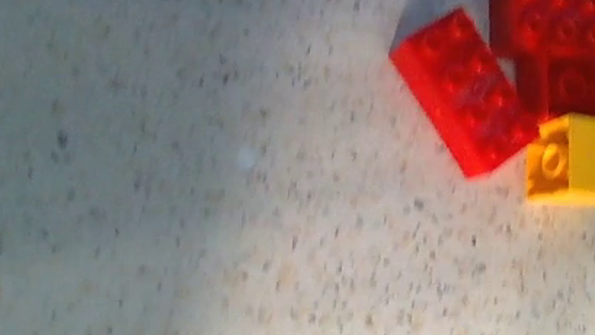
- For the yellow lego seen at (586, 160), the stationary target, which direction must the red lego seen at (447, 66) be moved horizontally in the image?
= right
- If the yellow lego seen at (586, 160) were slid to the red lego seen at (447, 66), which way would it move in the image, down or up?
= up
- Does the red lego seen at (447, 66) measure narrower than 0.076 m?
= Yes
